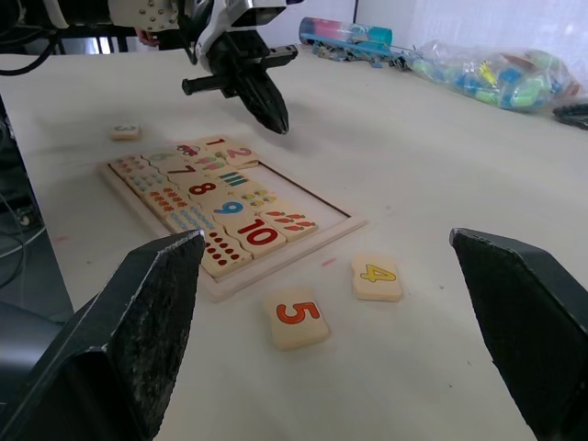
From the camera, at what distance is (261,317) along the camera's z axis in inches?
7.32

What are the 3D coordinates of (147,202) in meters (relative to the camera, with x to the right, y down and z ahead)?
(-0.107, -0.012, 0.264)

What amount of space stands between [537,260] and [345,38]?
0.89 meters

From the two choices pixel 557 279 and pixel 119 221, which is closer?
pixel 557 279

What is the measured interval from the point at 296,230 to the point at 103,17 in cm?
28.5

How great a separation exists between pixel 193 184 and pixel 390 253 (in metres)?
0.16

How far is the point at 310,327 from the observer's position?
0.18 metres

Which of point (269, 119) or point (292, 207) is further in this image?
point (269, 119)

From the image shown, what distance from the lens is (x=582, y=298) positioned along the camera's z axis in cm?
6.3

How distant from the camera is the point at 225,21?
0.31m

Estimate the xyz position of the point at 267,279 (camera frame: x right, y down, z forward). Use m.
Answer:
(-0.014, 0.035, 0.208)

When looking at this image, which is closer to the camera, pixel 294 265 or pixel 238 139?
pixel 294 265

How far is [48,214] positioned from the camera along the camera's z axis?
25.3 cm

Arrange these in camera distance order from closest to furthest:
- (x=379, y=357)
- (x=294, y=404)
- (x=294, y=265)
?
(x=294, y=404), (x=379, y=357), (x=294, y=265)

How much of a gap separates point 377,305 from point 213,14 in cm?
28.6

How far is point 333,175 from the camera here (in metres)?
0.32

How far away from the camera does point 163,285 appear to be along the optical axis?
0.07m

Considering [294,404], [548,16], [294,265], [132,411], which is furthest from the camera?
[548,16]

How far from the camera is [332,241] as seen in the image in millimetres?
242

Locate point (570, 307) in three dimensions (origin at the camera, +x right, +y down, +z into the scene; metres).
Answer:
(0.048, 0.015, 0.061)

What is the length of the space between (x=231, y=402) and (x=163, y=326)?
93 mm

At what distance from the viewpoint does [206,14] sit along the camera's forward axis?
0.34 meters

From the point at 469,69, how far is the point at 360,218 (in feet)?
1.58
